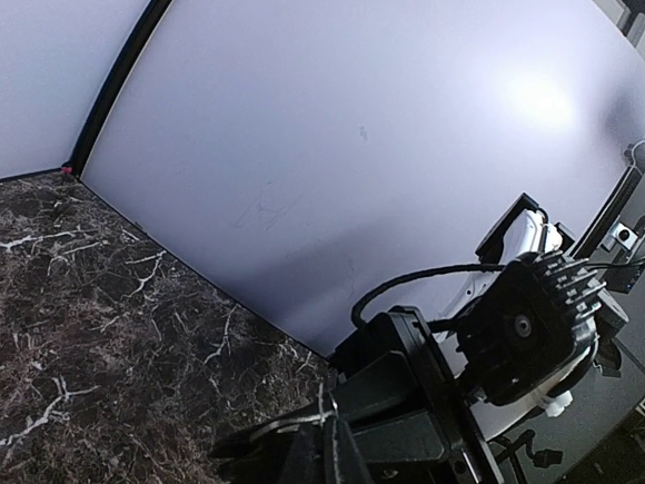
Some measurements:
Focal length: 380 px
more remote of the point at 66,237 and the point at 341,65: The point at 341,65.
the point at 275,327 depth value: 72 centimeters.
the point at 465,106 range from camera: 64 centimeters.
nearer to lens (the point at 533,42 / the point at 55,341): The point at 55,341.
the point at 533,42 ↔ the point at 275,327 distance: 75 centimeters.
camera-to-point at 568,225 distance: 67 centimeters.
